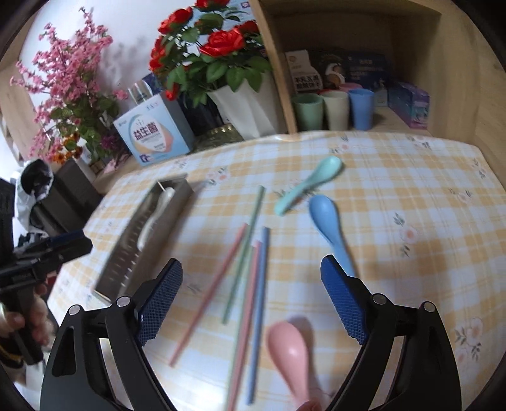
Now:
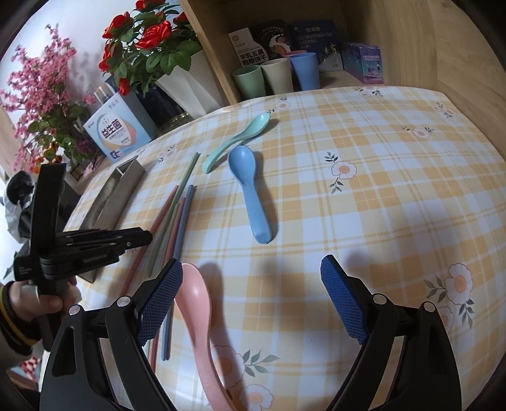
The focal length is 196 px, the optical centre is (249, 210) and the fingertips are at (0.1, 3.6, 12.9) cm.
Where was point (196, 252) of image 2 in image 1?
[283, 305]
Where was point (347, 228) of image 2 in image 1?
[412, 290]
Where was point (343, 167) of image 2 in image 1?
[409, 231]
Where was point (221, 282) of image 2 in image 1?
[312, 335]
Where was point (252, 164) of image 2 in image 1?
[334, 219]
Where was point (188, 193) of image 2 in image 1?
[264, 237]
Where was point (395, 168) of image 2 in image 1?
[445, 236]
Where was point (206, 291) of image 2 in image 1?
[305, 346]
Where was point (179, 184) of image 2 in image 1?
[247, 221]
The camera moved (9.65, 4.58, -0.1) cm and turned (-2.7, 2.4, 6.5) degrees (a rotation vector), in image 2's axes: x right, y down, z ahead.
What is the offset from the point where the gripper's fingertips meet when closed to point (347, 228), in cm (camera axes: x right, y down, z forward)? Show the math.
Match in image 1: (412, 290)
Lens distortion: too large to triangulate
Estimated depth ~ 16.1 cm
Right of the camera ~ 8.9 cm
Down from the camera ~ 1.7 cm
From the fingertips = (right, down, depth) - fingertips = (8.9, 1.7, 16.1) - (0.1, 3.6, 12.9) = (8.8, -1.9, 3.2) cm
If I closed now, would that point be between the fingertips? no
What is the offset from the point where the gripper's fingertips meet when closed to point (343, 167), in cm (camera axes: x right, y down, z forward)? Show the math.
Match in image 1: (409, 231)
Lens distortion: too large to triangulate
Estimated depth ~ 20.7 cm
Right of the camera ~ 11.0 cm
Down from the camera ~ -5.0 cm
From the fingertips = (right, down, depth) - fingertips = (11.0, -5.0, 20.7) - (0.1, 3.6, 12.9) = (10.9, -8.6, 7.8) cm
If I closed now, would that point be between the fingertips? no
